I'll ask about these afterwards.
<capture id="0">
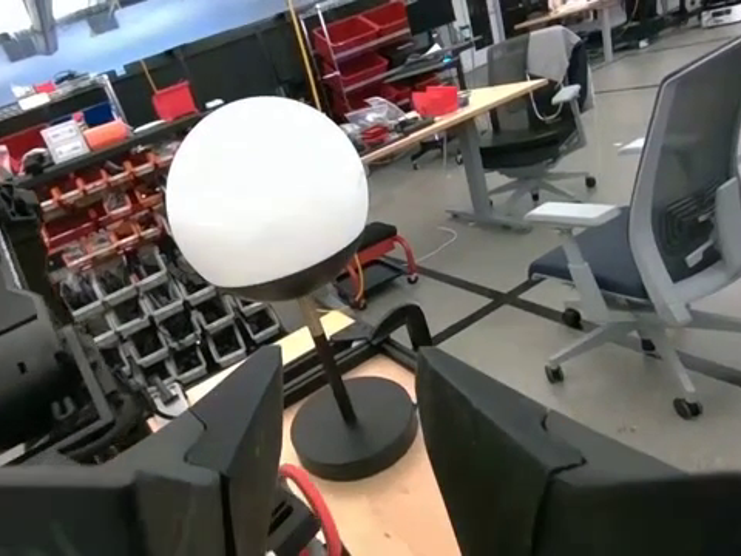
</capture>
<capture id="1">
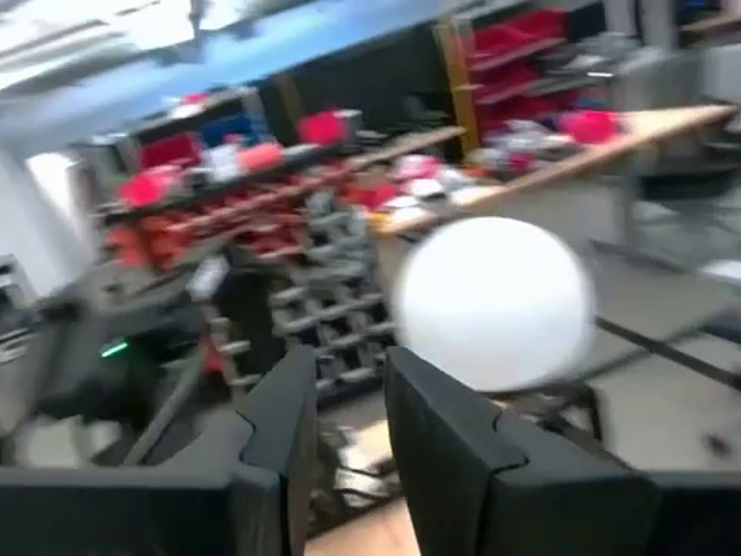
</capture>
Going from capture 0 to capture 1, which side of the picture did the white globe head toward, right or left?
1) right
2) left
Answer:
1
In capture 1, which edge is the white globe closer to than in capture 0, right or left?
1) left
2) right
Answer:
2
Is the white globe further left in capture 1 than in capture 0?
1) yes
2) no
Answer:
2
